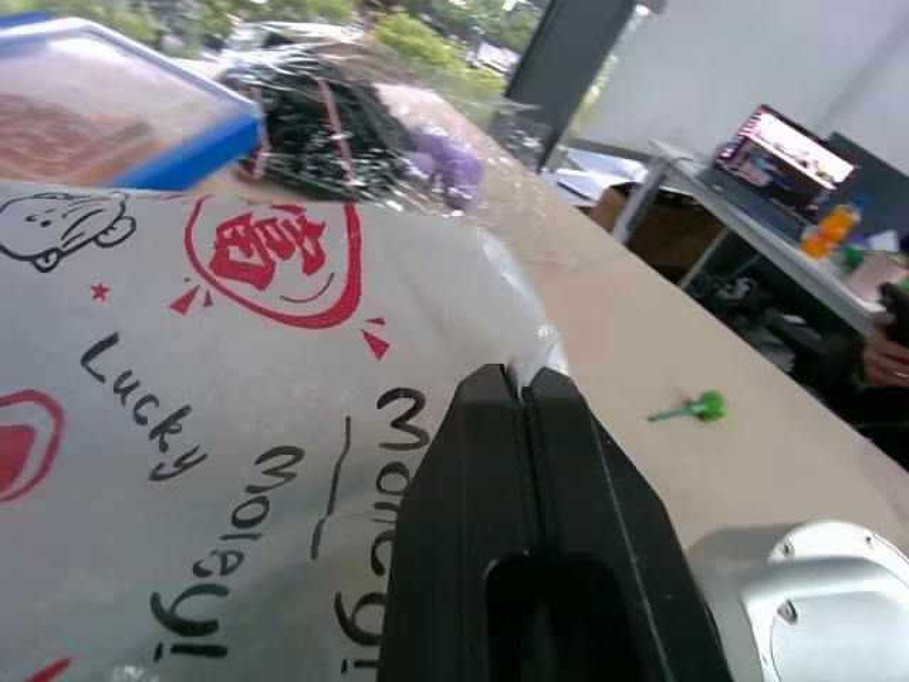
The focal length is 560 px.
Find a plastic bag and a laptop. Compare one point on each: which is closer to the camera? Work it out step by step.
Plastic bag: pixel (232, 372), depth ≈ 11.0 cm
Laptop: pixel (777, 171), depth ≈ 131.0 cm
Depths: 11.0 < 131.0
Closer to the camera: plastic bag
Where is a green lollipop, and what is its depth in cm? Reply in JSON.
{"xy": [712, 405], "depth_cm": 42.8}
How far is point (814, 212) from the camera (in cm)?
129.9
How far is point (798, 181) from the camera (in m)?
1.295
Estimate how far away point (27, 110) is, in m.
0.251
